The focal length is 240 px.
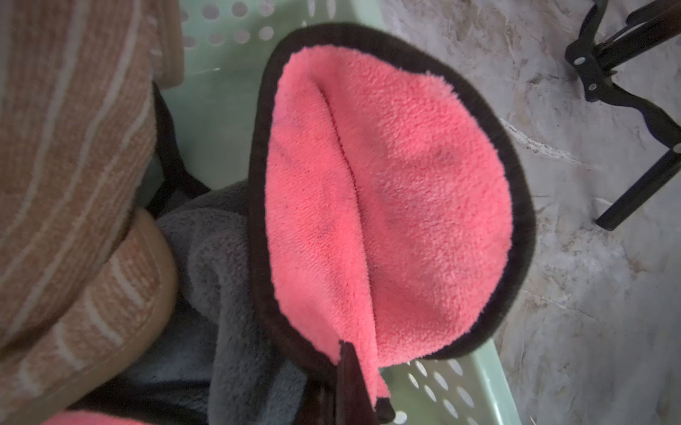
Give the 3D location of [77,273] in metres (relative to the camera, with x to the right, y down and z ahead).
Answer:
(-0.095, 0.019, 0.087)

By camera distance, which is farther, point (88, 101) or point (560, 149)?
point (560, 149)

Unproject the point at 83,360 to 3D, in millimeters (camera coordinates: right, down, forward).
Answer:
(-96, 51, 89)

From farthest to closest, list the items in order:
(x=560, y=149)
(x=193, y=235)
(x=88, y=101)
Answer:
(x=560, y=149) → (x=193, y=235) → (x=88, y=101)

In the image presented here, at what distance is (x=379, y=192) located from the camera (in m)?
0.100

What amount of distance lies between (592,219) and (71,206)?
400 millimetres

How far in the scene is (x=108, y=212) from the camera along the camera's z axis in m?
0.090

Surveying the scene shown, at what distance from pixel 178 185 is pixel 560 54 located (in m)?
0.384

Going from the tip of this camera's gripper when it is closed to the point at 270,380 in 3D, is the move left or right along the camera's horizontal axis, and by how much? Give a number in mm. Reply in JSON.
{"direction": "left", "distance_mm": 25}

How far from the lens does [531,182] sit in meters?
0.230

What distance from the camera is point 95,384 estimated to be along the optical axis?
0.092 m

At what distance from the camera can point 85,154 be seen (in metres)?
0.079

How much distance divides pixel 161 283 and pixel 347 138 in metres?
0.097

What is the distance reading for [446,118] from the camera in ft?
0.272

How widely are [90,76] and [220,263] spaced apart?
0.218 feet

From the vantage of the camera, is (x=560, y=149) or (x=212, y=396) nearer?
(x=212, y=396)

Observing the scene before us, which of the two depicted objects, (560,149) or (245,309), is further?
(560,149)

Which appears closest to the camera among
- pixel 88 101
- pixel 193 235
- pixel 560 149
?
pixel 88 101

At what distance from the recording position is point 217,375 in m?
0.087

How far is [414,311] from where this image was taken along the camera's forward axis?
0.312 ft

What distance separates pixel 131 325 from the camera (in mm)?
95

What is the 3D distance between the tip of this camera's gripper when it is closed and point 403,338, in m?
0.027

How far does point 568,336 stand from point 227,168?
32.9 centimetres

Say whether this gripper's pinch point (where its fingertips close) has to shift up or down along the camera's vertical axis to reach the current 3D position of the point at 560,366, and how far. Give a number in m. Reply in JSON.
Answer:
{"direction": "down", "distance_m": 0.080}

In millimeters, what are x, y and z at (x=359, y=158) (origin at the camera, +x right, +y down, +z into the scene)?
(9, -23, 102)

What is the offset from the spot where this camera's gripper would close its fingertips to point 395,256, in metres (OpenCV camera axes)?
(0.024, -0.035, 0.004)

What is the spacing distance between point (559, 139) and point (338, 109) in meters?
0.274
